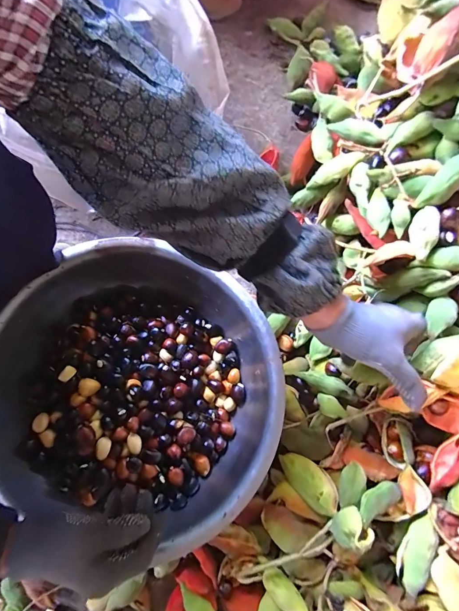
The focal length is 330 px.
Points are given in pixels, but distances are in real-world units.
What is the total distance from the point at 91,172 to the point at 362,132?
16.33 inches

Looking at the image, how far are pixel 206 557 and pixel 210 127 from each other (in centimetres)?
53.6

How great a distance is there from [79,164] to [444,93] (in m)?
0.440

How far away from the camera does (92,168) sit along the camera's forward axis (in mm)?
243

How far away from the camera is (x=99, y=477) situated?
0.433 metres

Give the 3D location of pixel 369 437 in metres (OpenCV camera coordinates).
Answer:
(0.200, 0.191, 0.473)

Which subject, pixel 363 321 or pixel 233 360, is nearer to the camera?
pixel 363 321

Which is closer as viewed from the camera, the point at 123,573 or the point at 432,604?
the point at 123,573

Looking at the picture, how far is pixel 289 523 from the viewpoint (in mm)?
432

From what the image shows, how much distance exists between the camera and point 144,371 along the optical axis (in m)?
0.485

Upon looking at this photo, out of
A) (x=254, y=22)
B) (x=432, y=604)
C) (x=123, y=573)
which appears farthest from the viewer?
(x=254, y=22)

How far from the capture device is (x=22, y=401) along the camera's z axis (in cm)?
46.1

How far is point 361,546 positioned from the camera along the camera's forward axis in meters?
0.332

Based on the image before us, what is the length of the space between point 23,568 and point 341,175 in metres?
0.591

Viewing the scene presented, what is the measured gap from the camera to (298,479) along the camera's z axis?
0.437 meters

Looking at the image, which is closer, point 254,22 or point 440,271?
point 440,271

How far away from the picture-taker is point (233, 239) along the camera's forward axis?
0.272 m

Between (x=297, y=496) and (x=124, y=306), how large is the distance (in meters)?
0.378

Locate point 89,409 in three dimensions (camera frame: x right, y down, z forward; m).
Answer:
(-0.202, 0.151, 0.455)

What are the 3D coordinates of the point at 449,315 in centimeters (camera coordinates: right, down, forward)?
(26.0, 1.4, 40.2)

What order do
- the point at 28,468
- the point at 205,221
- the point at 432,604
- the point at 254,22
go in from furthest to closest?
the point at 254,22 > the point at 28,468 > the point at 432,604 > the point at 205,221

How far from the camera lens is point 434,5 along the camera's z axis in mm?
449

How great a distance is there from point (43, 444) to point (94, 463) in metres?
0.082
